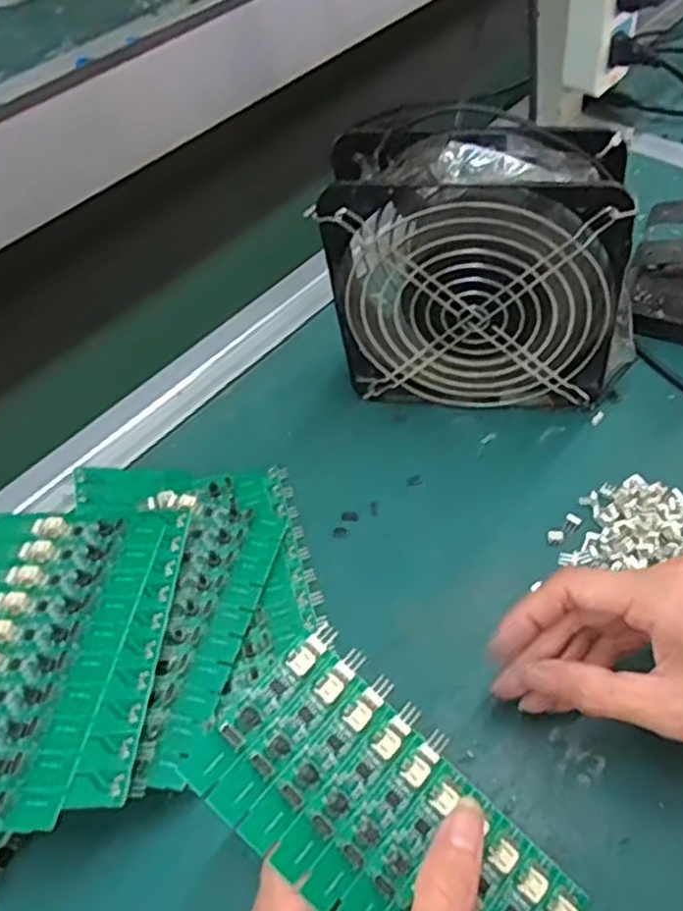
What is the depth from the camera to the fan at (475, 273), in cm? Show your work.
Edge pixels: (311, 208), (638, 210)
Real size across the line of sight ~ 17.7 cm
Size in the image = sqrt((638 - 311)**2 + (210 - 208)**2) = 327 px
Focal length ~ 730 px
Depth = focal length * real size / size in the image = 730 * 17.7 / 327 = 39.5 cm
